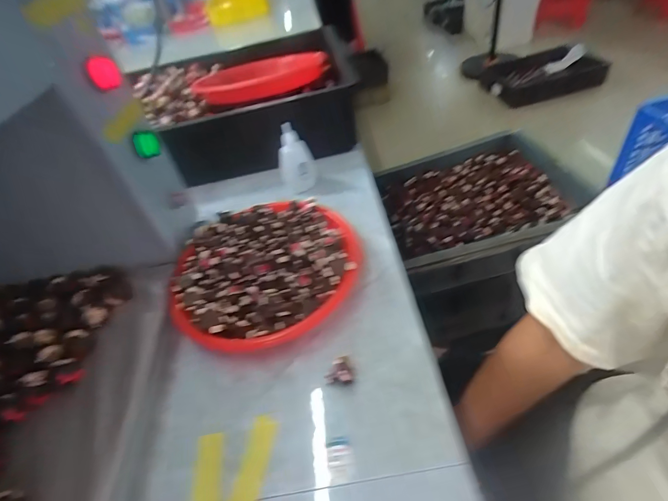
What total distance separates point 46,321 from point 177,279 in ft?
0.435

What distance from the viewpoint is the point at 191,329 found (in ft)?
1.047

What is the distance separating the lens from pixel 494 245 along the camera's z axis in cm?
78.4

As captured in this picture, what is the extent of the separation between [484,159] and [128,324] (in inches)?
42.29

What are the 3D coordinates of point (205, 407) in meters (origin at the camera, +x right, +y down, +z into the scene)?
(-0.108, 0.131, 0.295)

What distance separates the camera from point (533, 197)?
0.994 metres

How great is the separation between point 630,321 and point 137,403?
399mm

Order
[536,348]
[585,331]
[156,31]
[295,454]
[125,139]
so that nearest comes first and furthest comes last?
1. [295,454]
2. [585,331]
3. [125,139]
4. [536,348]
5. [156,31]

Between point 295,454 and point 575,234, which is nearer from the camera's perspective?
point 295,454

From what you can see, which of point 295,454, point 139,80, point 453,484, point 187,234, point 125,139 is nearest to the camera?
point 453,484

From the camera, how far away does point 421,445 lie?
9.77 inches

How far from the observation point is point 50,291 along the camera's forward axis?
382 mm

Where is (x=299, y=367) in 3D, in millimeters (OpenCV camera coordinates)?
(-29, 99, 300)

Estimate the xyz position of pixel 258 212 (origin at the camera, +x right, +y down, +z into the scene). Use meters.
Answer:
(-0.089, -0.045, 0.415)

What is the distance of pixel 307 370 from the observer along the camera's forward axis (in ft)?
0.973

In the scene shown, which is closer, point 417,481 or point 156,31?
point 417,481

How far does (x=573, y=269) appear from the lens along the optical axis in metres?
0.305

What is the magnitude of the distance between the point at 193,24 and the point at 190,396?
6.014 feet

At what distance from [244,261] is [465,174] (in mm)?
921

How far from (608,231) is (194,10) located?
186.7 centimetres

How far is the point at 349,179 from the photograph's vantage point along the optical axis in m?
0.499

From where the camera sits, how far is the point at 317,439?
0.263m

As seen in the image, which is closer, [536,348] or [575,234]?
[575,234]
